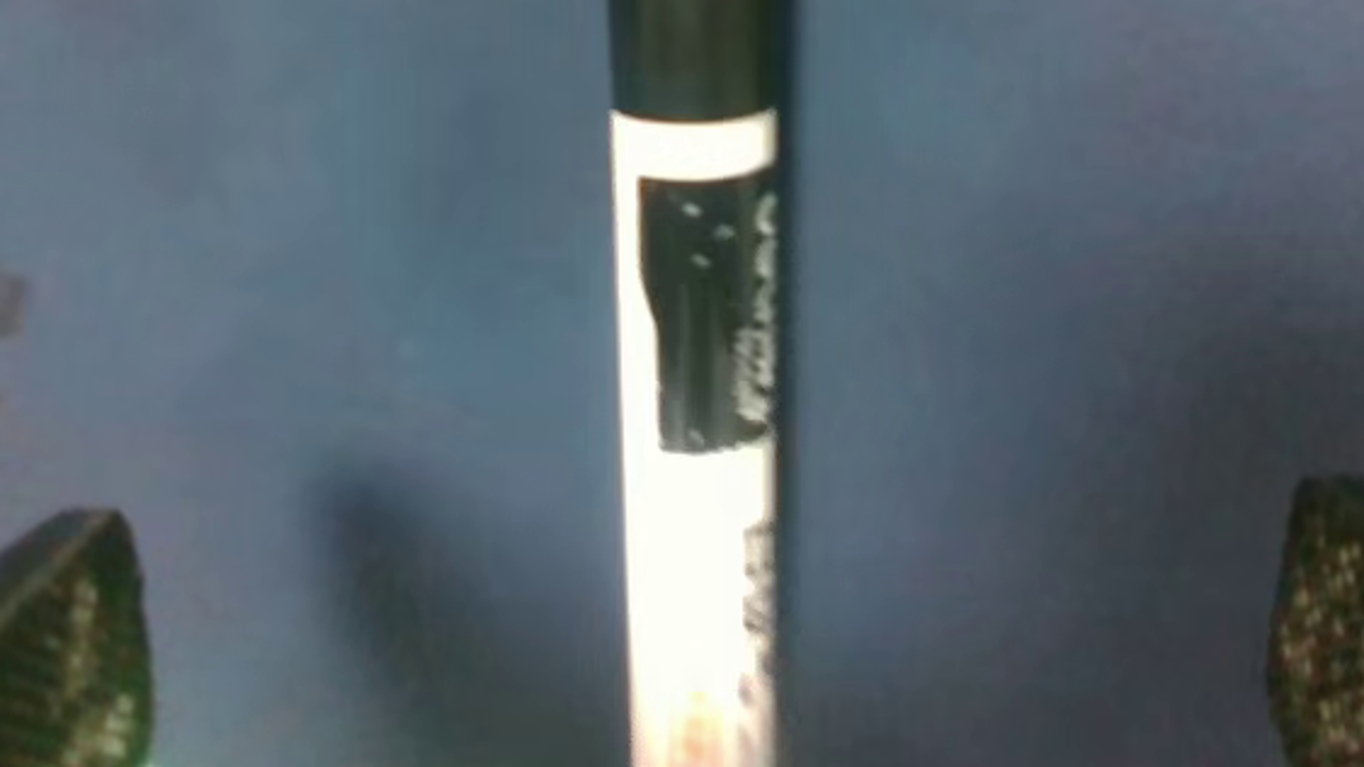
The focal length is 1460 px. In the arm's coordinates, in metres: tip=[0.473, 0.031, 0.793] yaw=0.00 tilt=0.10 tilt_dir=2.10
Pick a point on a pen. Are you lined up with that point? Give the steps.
Pen: at (695, 236)
Where the gripper would land: (699, 452)
Offset right in the image ~ -0.001 m
Offset up in the image ~ 0.022 m
Image right, in the arm's axes = (cos(yaw), sin(yaw)) = (cos(0.00), sin(0.00)) = (1.000, 0.000)
Image up, in the arm's axes = (-sin(yaw), cos(yaw)) = (0.000, 1.000)
Move = offset right * image right + offset up * image up = -0.001 * (1.000, 0.000) + 0.022 * (0.000, 1.000) = (-0.001, 0.022) m
Goal = tip + move = (0.473, 0.031) + (-0.001, 0.022) = (0.472, 0.053) m
Length of the move = sqrt((-0.001)**2 + 0.022**2) = 0.022 m
Lined up (within 0.02 m)? 0.022 >= 0.02, so no
